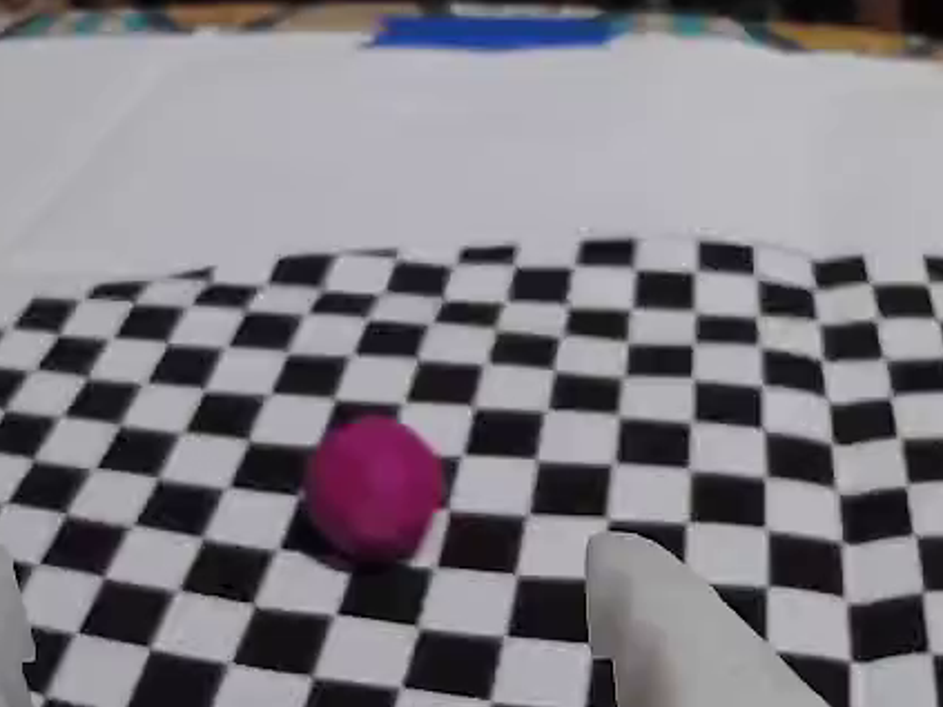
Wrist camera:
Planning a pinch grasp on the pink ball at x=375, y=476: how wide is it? Something like 3.1 centimetres.
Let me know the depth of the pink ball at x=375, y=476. Depth: 28.0 centimetres.
